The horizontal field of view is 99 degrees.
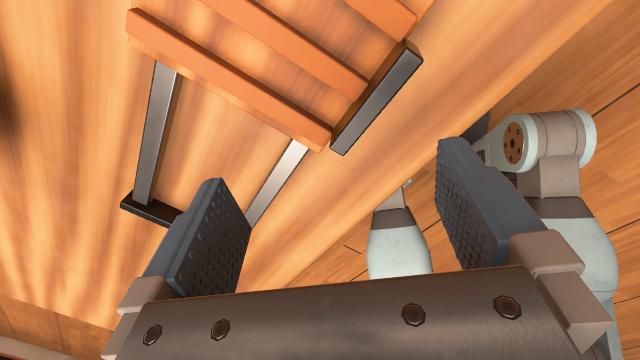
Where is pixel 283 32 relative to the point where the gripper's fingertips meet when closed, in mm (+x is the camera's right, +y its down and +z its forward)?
(-30, -105, 55)

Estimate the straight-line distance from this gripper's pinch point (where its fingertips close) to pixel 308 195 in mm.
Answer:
245

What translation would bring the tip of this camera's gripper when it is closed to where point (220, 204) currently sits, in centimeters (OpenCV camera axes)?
(-4.9, 0.6, -0.9)

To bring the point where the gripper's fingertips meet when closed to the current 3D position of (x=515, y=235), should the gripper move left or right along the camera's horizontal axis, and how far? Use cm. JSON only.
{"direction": "right", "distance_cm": 4.5}

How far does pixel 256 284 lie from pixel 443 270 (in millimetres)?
1474

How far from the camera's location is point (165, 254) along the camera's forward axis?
0.312 ft

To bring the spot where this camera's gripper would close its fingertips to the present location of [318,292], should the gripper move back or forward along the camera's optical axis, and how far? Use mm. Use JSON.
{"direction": "back", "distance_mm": 66}

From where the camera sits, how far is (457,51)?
24.0 centimetres

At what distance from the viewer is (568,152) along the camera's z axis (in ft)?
1.78

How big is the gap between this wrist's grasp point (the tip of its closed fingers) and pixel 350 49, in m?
0.12

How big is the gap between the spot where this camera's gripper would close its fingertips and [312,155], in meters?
0.20

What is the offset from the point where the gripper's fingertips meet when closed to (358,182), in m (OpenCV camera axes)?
(0.043, -0.002, 0.217)

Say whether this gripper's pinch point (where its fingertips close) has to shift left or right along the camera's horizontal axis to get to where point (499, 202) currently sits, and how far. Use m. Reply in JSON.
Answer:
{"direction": "right", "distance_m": 0.047}

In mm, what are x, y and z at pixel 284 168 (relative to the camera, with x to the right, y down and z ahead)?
(-42, -14, 327)

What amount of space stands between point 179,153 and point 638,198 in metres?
1.75

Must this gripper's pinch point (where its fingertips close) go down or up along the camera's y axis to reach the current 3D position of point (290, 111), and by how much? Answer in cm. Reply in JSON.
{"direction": "up", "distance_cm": 6.0}

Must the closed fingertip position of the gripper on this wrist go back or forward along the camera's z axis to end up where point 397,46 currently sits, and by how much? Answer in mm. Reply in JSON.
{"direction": "forward", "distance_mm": 53}

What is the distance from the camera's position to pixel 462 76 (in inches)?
9.93

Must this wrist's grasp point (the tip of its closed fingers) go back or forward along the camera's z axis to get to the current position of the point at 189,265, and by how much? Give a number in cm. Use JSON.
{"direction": "back", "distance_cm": 3.6}

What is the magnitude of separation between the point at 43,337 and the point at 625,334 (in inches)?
255.73
